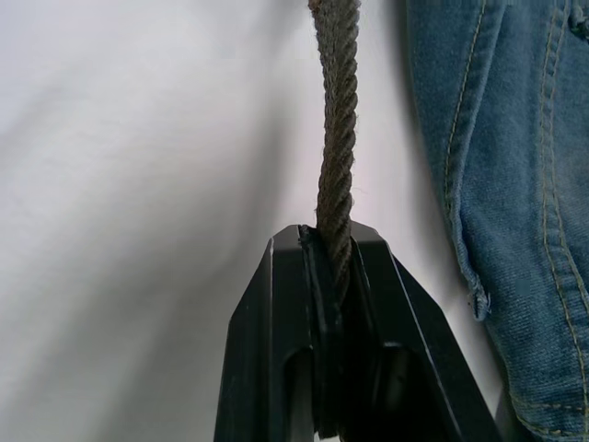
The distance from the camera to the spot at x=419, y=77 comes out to 16.6 cm.
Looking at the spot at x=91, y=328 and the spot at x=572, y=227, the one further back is the spot at x=572, y=227.
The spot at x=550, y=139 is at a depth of 15.4 cm.
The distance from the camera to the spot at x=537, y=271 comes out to 13.6 cm.
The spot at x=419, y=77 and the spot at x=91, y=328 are 16.7 cm apart.
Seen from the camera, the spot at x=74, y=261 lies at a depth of 11.9 cm.
